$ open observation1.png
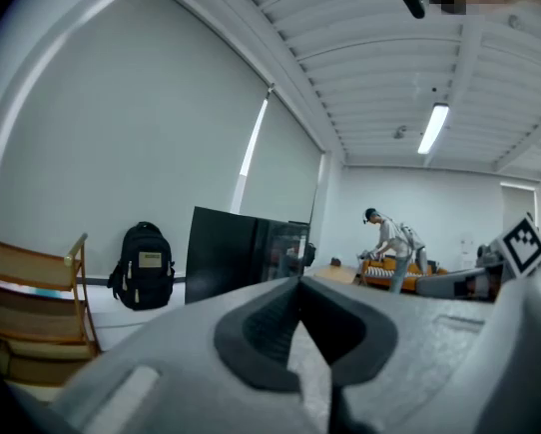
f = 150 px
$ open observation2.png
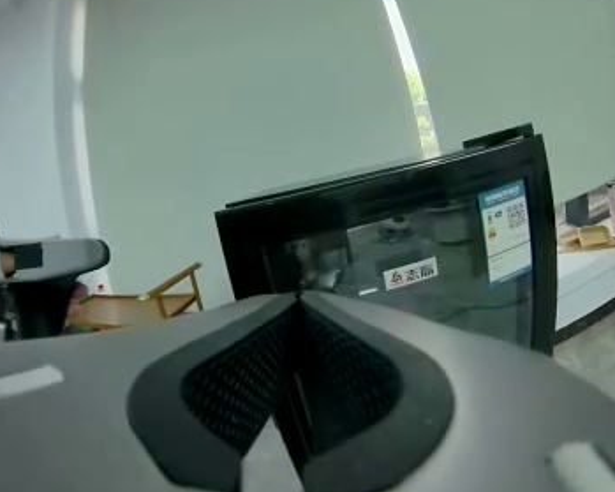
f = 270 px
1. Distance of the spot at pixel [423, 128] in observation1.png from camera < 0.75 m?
No.
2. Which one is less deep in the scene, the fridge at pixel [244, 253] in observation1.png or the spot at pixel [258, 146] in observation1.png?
The fridge at pixel [244, 253] in observation1.png.
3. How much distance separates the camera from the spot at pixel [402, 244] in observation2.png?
0.30 m.
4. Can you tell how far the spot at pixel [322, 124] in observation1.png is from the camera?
2.38 m.
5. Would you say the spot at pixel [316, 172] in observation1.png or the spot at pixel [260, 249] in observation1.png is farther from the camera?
The spot at pixel [316, 172] in observation1.png.
